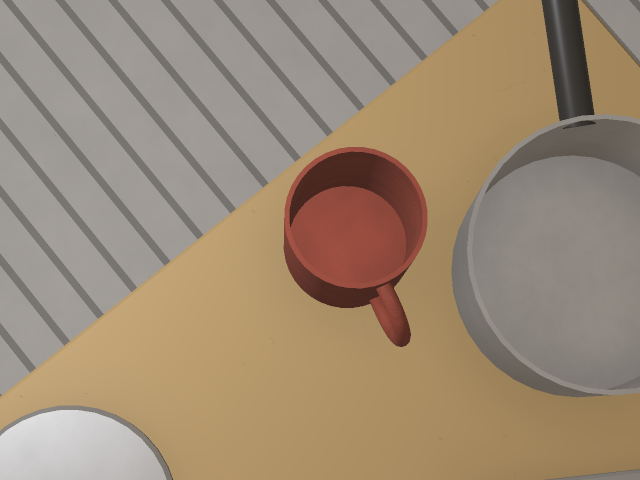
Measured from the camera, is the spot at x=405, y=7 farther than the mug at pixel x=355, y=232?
Yep.
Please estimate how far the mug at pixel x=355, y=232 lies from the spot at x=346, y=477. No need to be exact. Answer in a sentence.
In the real scene, the mug at pixel x=355, y=232 and the spot at x=346, y=477 are separated by 16 cm, point to point.
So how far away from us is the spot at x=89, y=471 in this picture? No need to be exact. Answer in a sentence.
The z-distance from the camera to the spot at x=89, y=471 is 86 cm.
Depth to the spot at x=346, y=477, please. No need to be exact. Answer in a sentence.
The z-distance from the camera to the spot at x=346, y=477 is 88 cm.
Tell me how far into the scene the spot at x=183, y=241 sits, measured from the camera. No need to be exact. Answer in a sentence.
Seen from the camera, the spot at x=183, y=241 lies at a depth of 153 cm.
